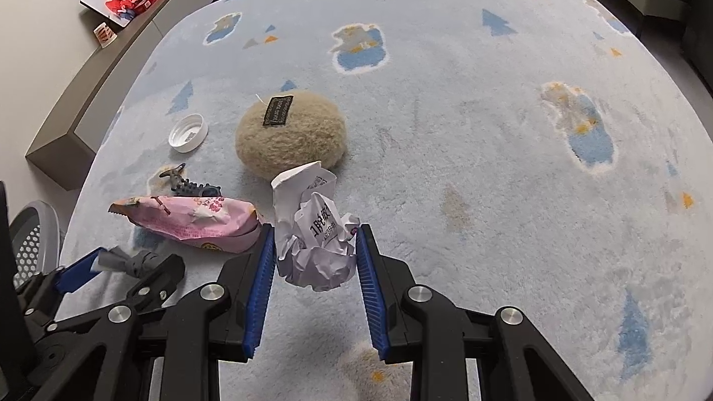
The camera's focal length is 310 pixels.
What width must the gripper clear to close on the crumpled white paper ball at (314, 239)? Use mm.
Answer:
34 mm.
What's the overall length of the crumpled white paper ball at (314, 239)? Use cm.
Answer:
5.4 cm.
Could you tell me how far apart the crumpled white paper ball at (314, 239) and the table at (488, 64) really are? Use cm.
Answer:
21.4 cm.
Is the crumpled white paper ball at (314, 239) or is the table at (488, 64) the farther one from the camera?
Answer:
The table.
